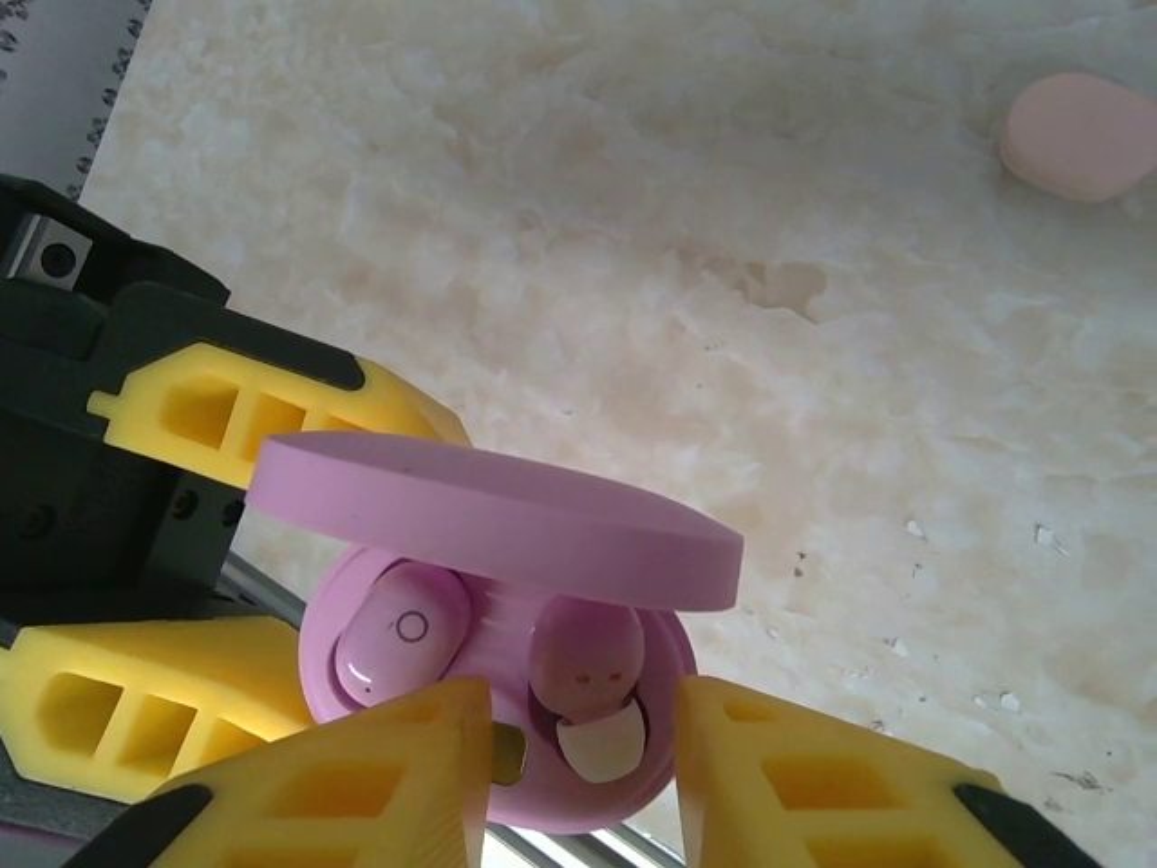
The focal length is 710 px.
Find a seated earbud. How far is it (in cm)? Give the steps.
Location: (588, 642)
Opposite edges: (532, 689), (633, 689)
Size in pixels = 633 - 532 = 101 px
Physical size ≈ 1.3 cm
Distance = focal length × physical size / size in pixels = 710 × 1.3 / 101 = 9.1 cm
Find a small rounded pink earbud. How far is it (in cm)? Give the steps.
Location: (404, 637)
Opposite edges: (360, 608), (447, 666)
Size in pixels = √((447 - 360)² + (666 - 608)²) = 105 px
Physical size ≈ 1.4 cm
Distance = focal length × physical size / size in pixels = 710 × 1.4 / 105 = 9.5 cm
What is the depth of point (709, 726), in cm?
7.5
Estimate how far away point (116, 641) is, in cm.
10.7
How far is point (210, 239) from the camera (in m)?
0.485
